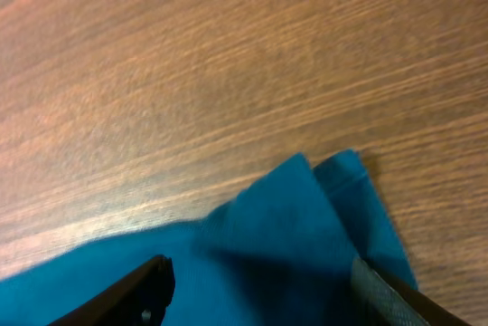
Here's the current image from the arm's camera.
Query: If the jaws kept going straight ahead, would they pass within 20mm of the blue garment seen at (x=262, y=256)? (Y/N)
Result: Y
